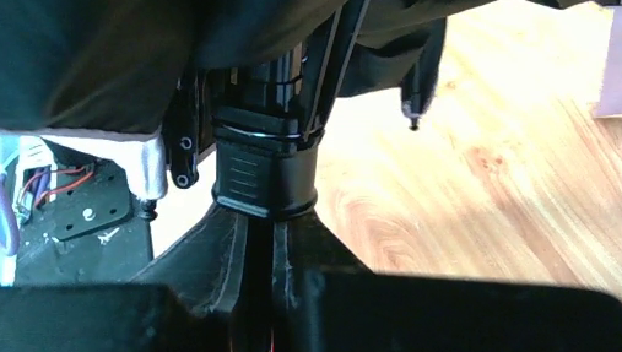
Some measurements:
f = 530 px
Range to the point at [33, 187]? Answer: approx. 487 millimeters
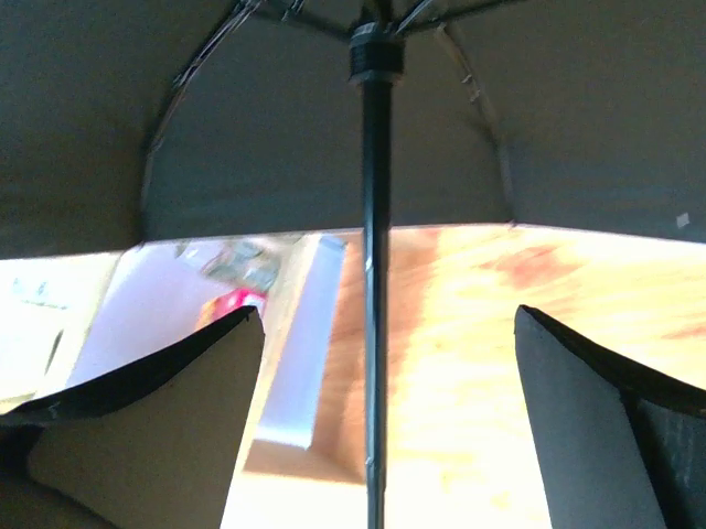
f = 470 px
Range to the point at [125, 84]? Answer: approx. 341 millimeters
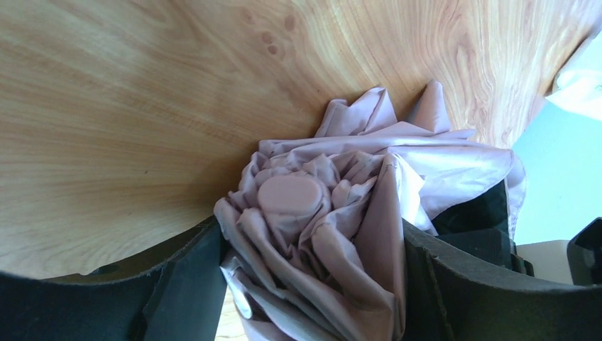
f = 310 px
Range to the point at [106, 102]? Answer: approx. 87 millimeters
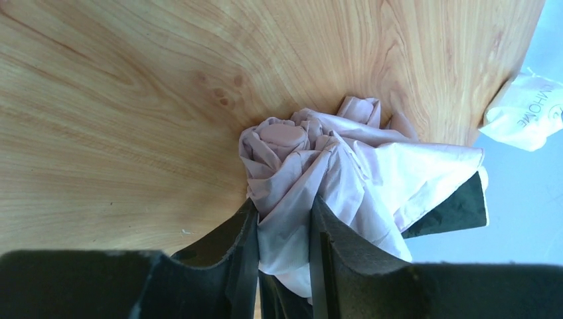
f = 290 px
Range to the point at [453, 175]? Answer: approx. 188 millimeters
